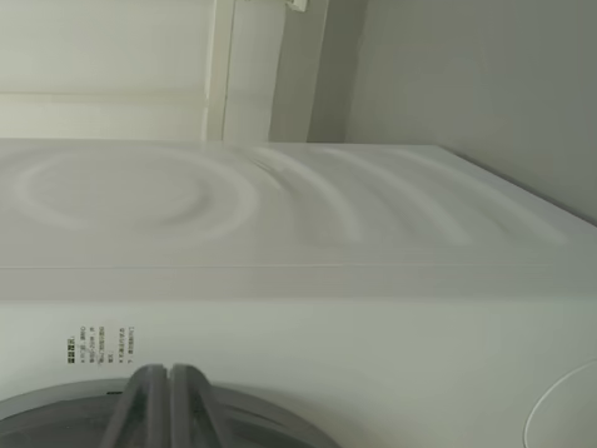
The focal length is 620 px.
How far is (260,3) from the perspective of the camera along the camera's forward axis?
3.838 feet

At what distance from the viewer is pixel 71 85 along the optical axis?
109.9cm

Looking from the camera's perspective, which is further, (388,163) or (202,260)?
(388,163)

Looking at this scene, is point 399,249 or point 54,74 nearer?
point 399,249

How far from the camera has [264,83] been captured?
122.8cm

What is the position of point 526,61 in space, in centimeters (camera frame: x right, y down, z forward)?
(23.6, -17.1, 74.3)

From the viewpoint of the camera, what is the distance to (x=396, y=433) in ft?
1.592

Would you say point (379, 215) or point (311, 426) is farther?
point (379, 215)

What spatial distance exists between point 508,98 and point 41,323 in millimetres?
590

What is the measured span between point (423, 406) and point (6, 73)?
0.943 metres

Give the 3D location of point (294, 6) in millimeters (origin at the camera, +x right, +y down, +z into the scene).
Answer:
(-13, -382, 1141)

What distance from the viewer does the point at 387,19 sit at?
1.035 m

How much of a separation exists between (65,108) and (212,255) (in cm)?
79.9

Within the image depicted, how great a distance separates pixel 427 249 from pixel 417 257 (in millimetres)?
20

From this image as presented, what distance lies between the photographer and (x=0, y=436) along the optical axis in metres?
0.354

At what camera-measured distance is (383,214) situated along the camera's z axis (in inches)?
22.85

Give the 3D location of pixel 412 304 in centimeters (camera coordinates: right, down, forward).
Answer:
(7.5, 5.6, 44.0)

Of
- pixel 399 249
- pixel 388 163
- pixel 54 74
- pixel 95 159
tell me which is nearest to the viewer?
pixel 399 249

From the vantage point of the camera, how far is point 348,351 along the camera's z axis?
17.42 inches

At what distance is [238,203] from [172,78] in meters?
0.661

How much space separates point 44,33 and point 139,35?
171mm

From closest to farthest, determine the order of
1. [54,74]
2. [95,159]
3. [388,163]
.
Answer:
[95,159], [388,163], [54,74]

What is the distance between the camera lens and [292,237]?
51.1 centimetres
